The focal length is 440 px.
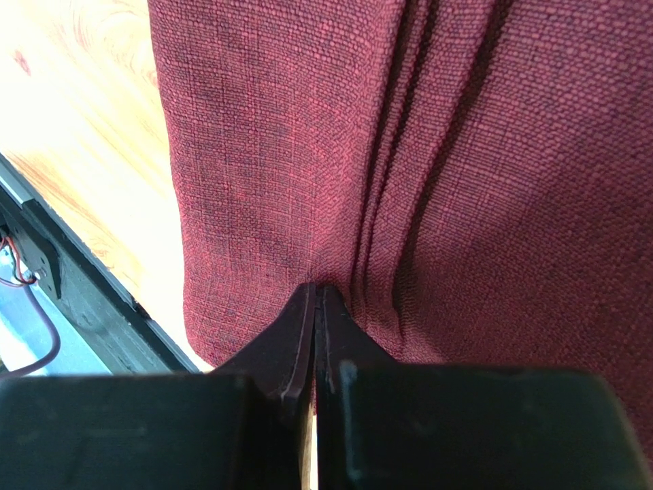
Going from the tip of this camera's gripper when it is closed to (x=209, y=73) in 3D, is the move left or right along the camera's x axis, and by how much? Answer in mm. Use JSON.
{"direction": "left", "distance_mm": 29}

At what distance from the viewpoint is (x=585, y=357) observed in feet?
0.336

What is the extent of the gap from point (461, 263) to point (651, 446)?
58 mm

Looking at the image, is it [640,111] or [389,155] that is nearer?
[640,111]

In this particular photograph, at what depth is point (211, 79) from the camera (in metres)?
0.127

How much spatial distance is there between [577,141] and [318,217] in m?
0.071

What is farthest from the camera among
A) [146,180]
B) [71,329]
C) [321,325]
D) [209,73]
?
[71,329]

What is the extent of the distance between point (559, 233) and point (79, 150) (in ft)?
0.783

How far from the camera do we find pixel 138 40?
0.159 metres

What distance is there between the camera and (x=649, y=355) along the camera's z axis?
93 mm

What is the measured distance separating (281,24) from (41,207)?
329mm

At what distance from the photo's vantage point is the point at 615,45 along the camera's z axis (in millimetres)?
75

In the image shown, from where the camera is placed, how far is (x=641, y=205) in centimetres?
8.3

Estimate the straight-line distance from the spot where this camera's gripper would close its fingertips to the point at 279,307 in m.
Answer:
0.020

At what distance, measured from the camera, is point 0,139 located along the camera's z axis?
318mm

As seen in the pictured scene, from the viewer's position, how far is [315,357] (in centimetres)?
9.8

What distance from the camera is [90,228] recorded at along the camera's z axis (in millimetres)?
282

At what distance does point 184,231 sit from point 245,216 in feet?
0.101

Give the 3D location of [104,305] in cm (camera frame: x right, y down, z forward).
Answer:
(-17.2, 4.7, 33.3)

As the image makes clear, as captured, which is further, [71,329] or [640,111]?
[71,329]

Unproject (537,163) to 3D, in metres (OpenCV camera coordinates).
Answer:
(0.043, -0.017, 0.090)

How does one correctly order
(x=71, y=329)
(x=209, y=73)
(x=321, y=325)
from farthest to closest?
(x=71, y=329)
(x=209, y=73)
(x=321, y=325)

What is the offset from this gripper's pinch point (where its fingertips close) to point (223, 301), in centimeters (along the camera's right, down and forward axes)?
(-3.6, 0.6, 2.4)

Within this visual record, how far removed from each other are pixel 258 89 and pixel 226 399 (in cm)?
10.5

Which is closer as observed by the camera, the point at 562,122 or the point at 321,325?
the point at 562,122

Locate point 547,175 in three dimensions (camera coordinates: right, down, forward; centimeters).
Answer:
(4.5, -1.4, 9.0)

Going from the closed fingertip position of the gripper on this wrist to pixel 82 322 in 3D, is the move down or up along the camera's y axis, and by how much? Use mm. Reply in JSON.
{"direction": "down", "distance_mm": 53}
